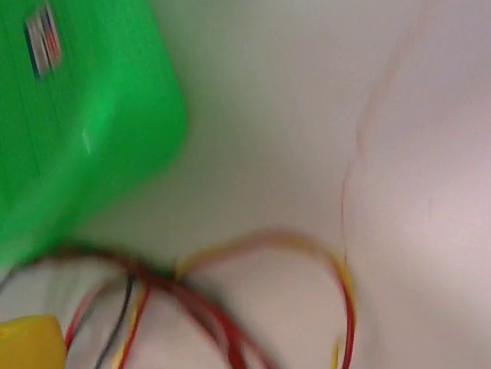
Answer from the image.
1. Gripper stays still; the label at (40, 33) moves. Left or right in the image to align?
right
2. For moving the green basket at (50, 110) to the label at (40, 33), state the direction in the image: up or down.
up
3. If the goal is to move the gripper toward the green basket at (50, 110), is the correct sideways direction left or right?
left
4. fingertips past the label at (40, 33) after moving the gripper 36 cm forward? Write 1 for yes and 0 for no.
1
